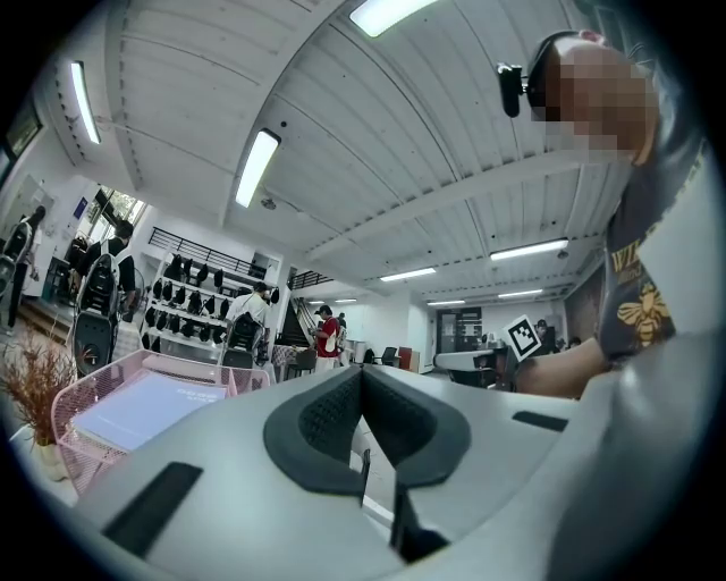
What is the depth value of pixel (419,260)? Maybe 139.1 inches.
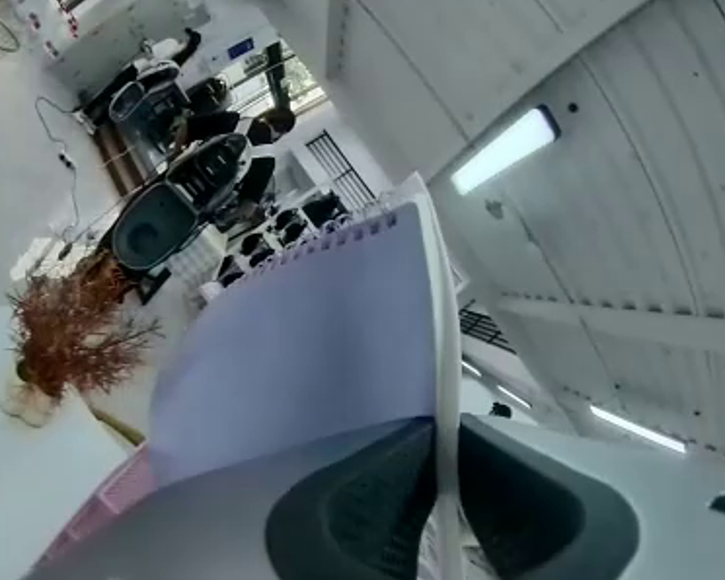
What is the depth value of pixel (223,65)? Maybe 163.3 inches.
